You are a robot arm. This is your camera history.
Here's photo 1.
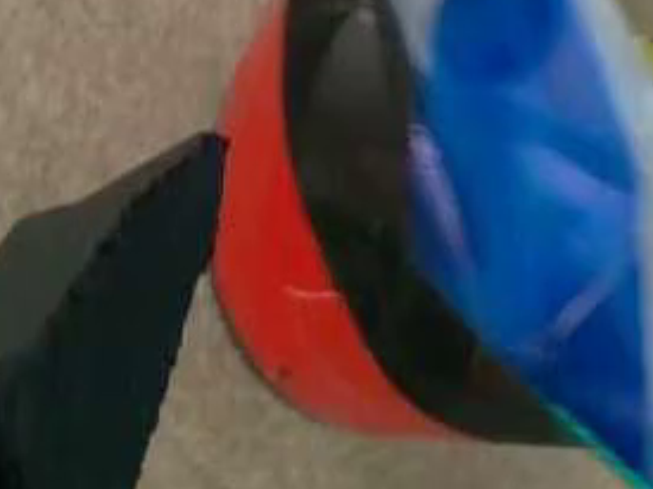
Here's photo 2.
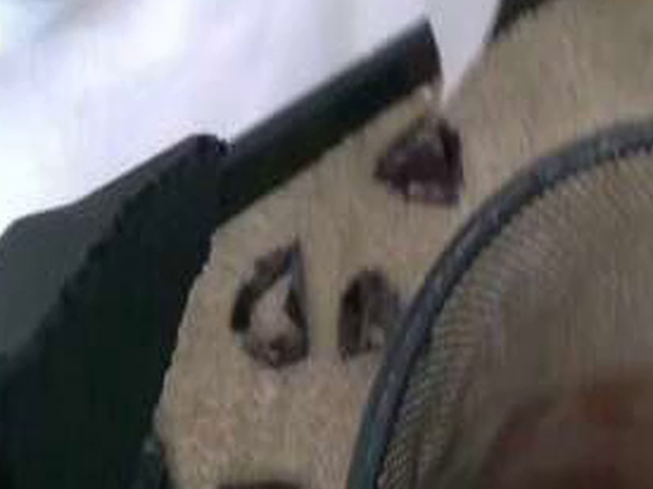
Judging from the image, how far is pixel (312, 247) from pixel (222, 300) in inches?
2.5
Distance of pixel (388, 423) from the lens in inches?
8.2
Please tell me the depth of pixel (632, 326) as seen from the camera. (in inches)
12.3
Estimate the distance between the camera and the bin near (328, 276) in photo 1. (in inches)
11.0
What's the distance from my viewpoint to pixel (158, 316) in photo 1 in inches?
4.3
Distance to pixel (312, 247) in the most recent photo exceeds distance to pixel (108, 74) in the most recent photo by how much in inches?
4.5
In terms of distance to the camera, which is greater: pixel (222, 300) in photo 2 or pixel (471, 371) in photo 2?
pixel (222, 300) in photo 2
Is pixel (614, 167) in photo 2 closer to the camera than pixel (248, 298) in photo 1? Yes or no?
Yes
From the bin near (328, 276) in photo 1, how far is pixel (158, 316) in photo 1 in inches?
6.8
